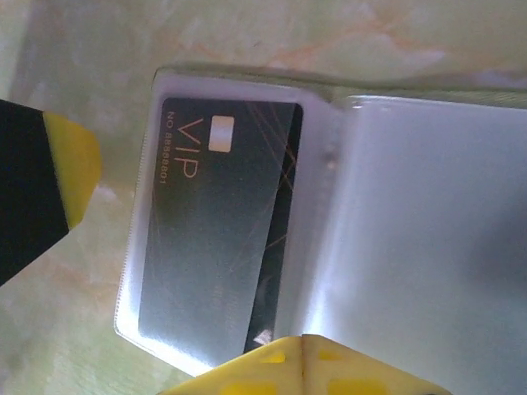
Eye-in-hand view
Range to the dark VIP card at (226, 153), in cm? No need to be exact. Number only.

12

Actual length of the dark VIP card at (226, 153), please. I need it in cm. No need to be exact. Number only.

8

